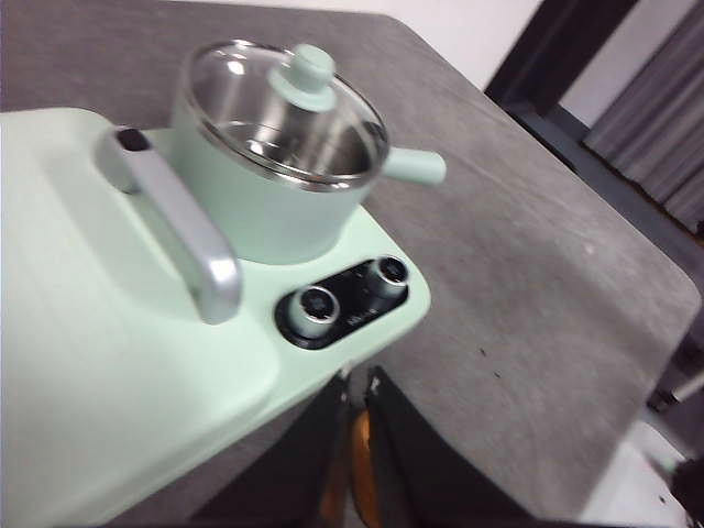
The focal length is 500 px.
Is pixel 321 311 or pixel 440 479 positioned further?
pixel 321 311

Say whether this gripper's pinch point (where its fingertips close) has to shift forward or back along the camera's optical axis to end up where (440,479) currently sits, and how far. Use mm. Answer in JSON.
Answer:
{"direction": "back", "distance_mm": 48}

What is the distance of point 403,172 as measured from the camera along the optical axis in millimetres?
446

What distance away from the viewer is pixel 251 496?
72mm

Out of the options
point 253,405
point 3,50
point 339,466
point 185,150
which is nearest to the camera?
point 339,466

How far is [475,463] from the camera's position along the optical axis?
0.410m

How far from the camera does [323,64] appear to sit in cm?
33.7

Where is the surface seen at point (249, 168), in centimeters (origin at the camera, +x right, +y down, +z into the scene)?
(-7.0, -6.0, 31.3)

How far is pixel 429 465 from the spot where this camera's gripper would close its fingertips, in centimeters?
4.6

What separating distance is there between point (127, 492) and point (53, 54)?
0.475 meters

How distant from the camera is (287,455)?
8.2 centimetres

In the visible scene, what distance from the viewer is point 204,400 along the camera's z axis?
259 mm

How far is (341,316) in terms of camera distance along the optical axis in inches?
14.70

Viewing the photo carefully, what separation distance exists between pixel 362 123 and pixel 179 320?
215mm

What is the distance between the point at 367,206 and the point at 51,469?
1.378ft

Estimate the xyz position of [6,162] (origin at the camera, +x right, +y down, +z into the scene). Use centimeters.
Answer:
(-21.2, -6.1, 30.0)

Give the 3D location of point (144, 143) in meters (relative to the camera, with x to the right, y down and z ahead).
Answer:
(-0.131, -0.073, 0.304)

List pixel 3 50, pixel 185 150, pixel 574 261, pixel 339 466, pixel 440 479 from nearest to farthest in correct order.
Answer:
pixel 440 479 → pixel 339 466 → pixel 185 150 → pixel 3 50 → pixel 574 261

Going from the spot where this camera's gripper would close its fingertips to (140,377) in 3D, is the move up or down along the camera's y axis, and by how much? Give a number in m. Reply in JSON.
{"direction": "down", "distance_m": 0.027}

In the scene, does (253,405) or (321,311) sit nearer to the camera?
(253,405)

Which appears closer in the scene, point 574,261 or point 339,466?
point 339,466

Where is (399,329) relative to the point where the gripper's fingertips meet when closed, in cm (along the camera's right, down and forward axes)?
(3.0, 2.2, 27.3)

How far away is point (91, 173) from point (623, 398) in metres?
0.545

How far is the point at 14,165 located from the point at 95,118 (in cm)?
7.4

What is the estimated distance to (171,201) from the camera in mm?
286

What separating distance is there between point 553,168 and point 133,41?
66.8cm

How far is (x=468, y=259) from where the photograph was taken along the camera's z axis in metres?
0.592
